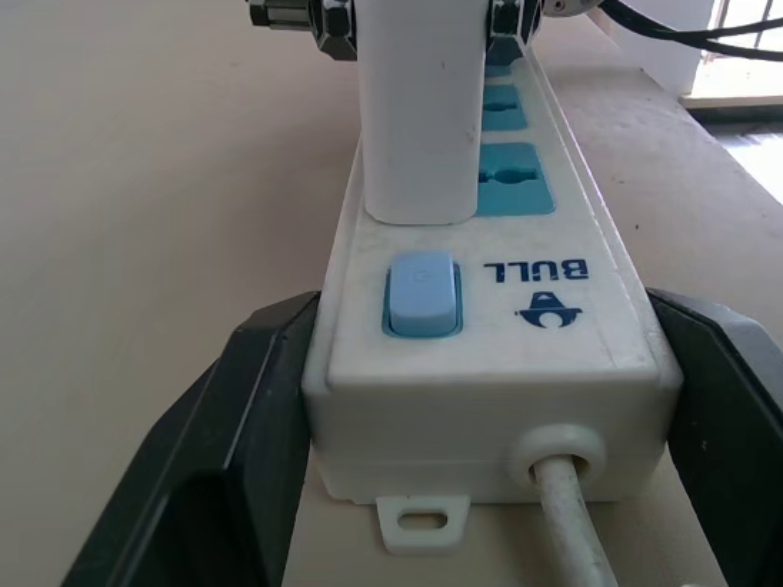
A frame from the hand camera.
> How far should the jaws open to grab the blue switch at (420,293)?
0.012 m
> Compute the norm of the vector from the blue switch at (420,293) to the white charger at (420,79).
0.036 m
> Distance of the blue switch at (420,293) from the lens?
0.092 m
